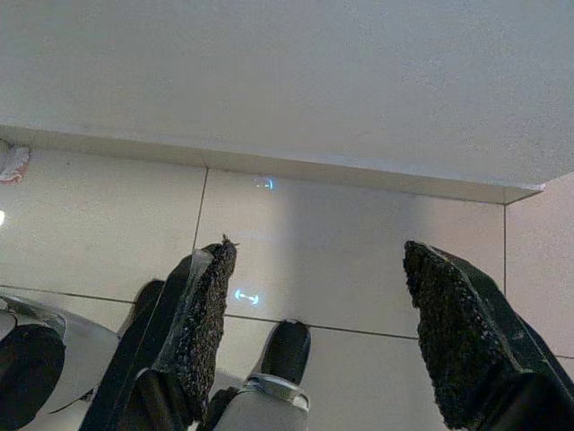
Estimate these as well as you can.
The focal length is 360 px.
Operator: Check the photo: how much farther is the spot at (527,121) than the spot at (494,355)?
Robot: 35.6 cm
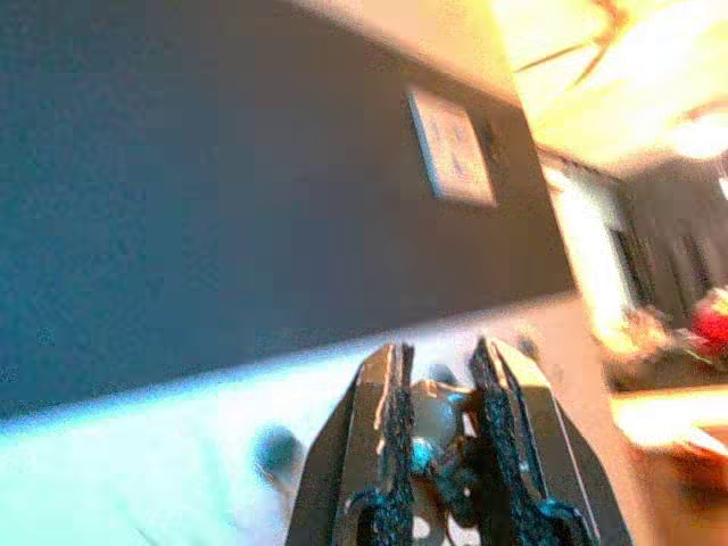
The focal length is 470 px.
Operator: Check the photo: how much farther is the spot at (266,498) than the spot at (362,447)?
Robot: 11.1 cm
